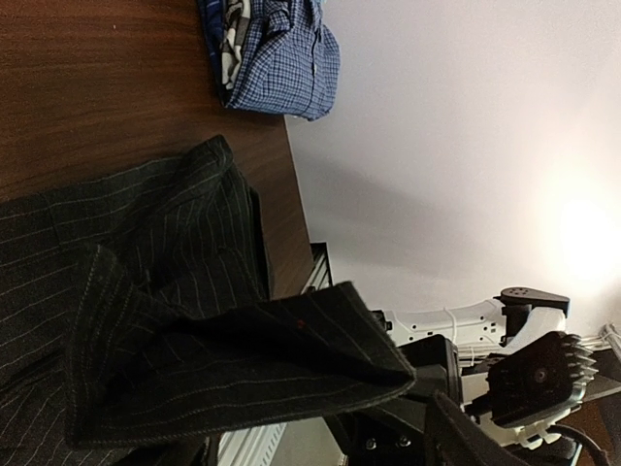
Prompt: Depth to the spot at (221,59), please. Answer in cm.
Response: Maybe 32.0 cm.

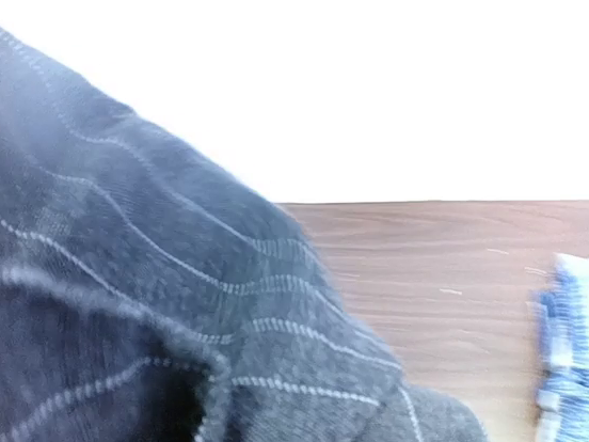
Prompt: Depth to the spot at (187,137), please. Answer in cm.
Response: Maybe 64.8 cm.

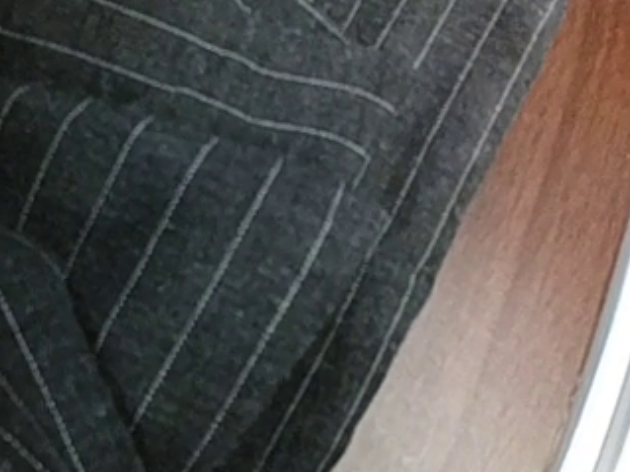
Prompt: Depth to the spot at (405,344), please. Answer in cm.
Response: Maybe 16.1 cm.

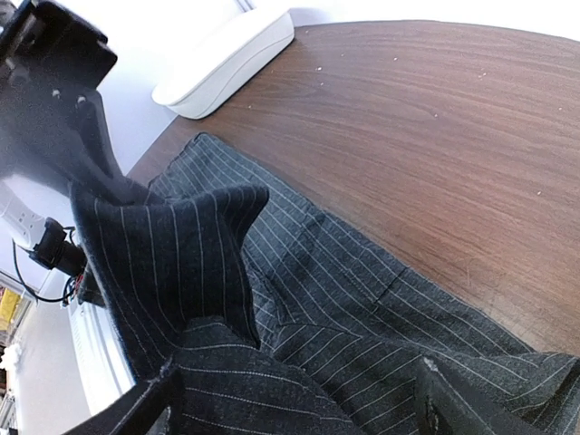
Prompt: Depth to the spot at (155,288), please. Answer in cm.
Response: Maybe 12.0 cm.

